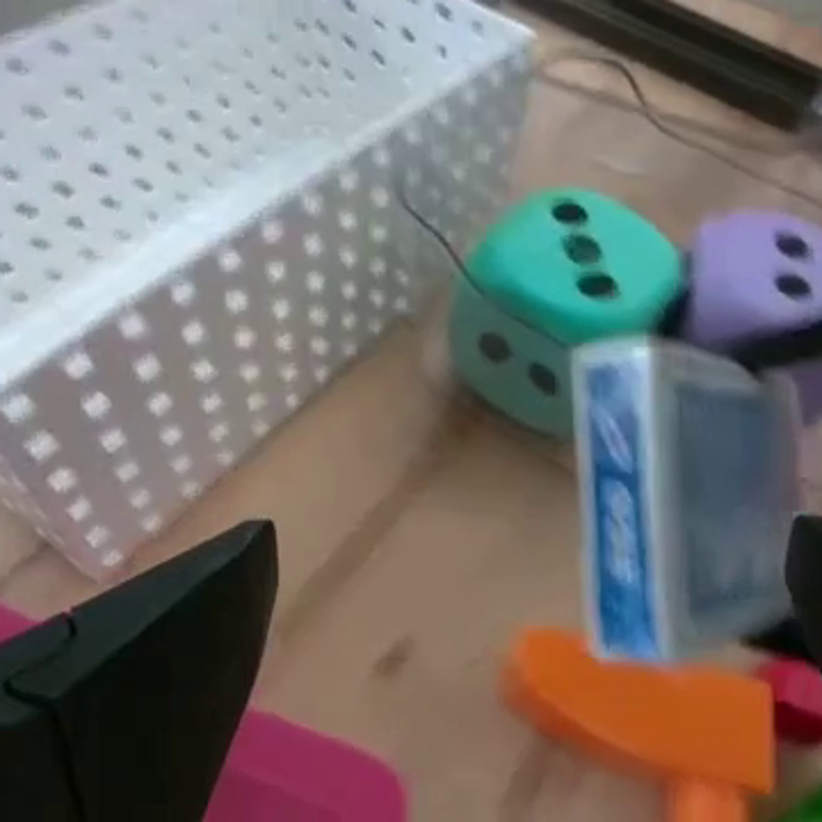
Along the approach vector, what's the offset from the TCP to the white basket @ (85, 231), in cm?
Still 27.1 cm.
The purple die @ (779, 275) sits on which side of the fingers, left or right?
Confirmed: right.
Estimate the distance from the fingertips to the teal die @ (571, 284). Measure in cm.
I estimate 20.7 cm.
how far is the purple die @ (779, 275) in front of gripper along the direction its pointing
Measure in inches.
9.1 in ahead.
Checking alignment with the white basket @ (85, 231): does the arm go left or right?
Looks like left.
